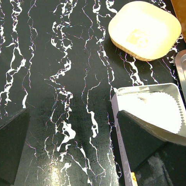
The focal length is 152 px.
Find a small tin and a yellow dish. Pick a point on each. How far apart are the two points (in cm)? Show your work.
Small tin: at (118, 93), depth ≈ 29.0 cm
Yellow dish: at (143, 29), depth ≈ 37.2 cm
Offset in the image plane ≈ 18.2 cm
Depth offset = 37.2 - 29.0 = 8.2 cm
Total distance = √(offset in the image plane² + depth offset²) = √(18.2² + 8.2²) = 20.0 cm
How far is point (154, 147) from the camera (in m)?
0.074
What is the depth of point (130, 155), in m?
0.115
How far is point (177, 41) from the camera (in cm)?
36.3
